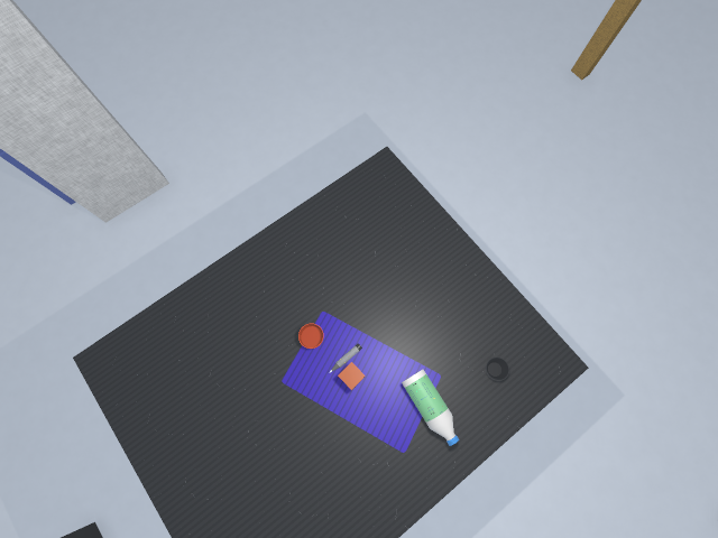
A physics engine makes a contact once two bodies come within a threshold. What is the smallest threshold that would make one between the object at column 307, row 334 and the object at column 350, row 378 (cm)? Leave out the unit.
9.6
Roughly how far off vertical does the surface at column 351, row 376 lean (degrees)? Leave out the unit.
90
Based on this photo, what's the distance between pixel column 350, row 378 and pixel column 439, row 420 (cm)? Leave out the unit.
24.8
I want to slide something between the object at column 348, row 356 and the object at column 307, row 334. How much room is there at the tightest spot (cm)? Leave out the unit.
6.4
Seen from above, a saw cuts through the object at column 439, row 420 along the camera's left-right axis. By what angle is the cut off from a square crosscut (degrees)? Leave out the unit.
31
